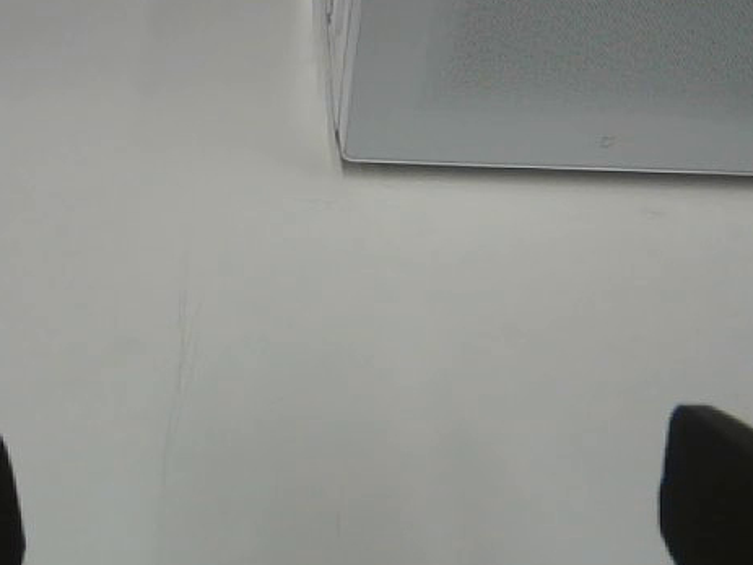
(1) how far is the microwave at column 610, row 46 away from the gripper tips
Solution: approximately 39.9 cm
